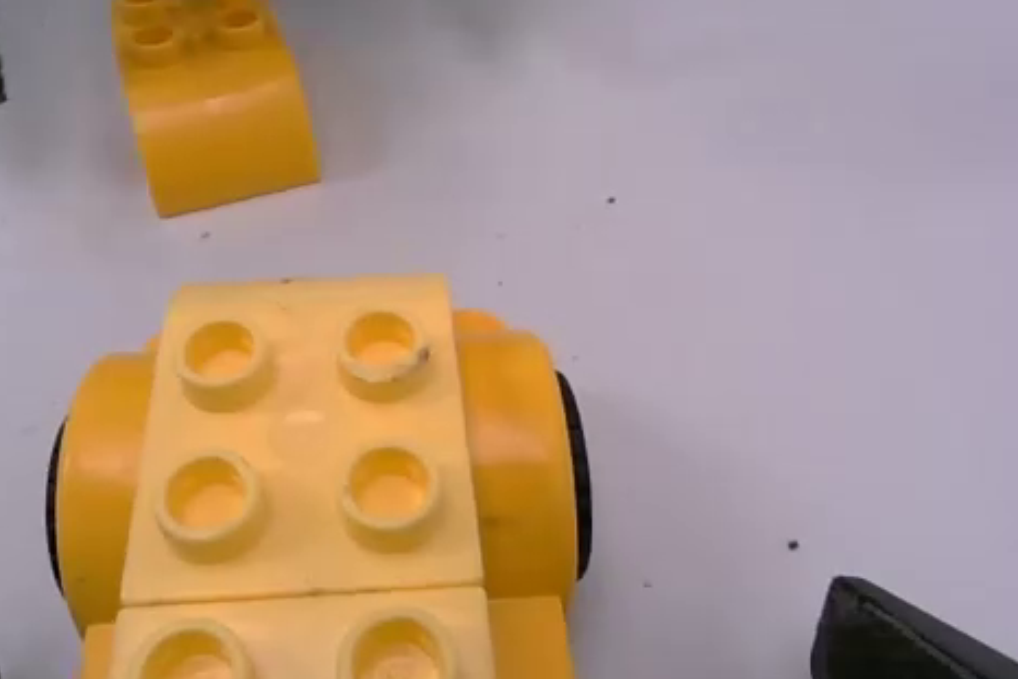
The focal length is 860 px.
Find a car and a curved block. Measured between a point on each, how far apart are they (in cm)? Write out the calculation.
Car: pixel (302, 505), depth ≈ 8.2 cm
Curved block: pixel (215, 112), depth ≈ 15.7 cm
Difference in the image plane ≈ 6.1 cm
Depth difference = 15.7 - 8.2 = 7.5 cm
Straight-line distance = √(difference in the image plane² + depth difference²) = √(6.1² + 7.5²) = 9.7 cm
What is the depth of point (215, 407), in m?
0.09
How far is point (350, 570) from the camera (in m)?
0.08
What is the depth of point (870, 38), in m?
0.20
